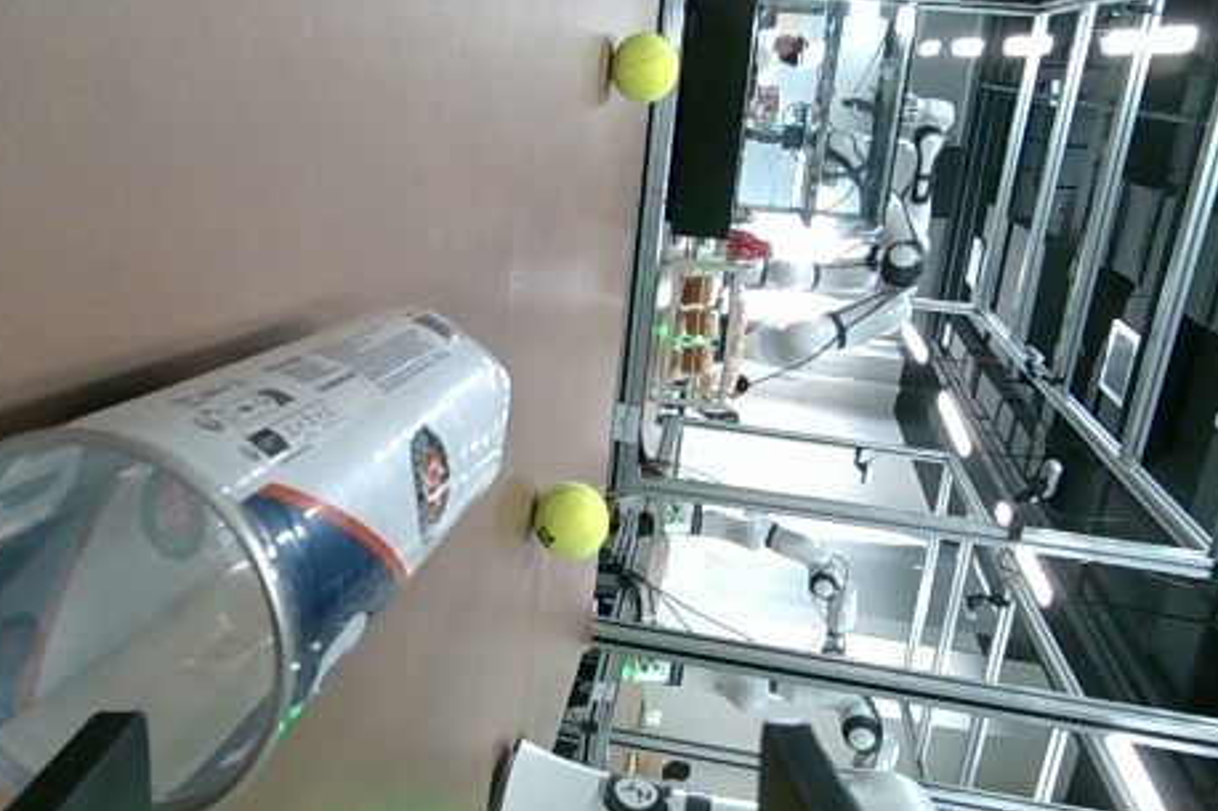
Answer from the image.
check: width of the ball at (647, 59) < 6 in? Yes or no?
yes
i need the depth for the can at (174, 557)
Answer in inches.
10.0 in
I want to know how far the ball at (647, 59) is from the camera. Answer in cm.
99.1 cm
